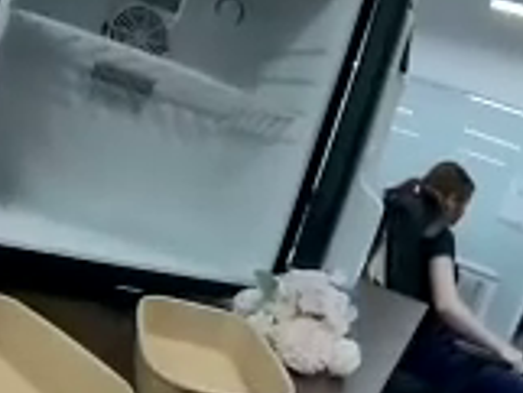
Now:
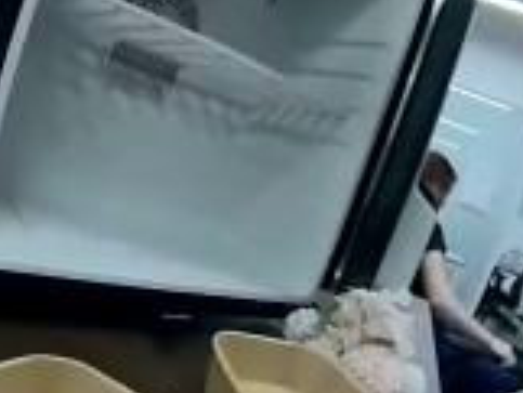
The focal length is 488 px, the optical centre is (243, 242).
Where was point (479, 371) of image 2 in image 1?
[491, 380]
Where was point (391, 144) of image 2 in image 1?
[333, 140]
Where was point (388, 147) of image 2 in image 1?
[330, 144]
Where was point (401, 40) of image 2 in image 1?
[339, 47]
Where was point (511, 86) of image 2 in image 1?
out of view
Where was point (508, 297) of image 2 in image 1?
out of view
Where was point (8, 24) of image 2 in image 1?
out of view
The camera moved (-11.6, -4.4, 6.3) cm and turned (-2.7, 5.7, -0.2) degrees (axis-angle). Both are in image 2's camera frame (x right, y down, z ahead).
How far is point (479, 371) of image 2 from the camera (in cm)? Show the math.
Match in image 1: (491, 380)
Lens distortion: too large to triangulate
Depth by eye ≈ 159.6 cm
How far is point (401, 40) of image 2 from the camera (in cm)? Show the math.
Match in image 1: (339, 47)
Lens distortion: too large to triangulate
Depth by eye ≈ 51.6 cm
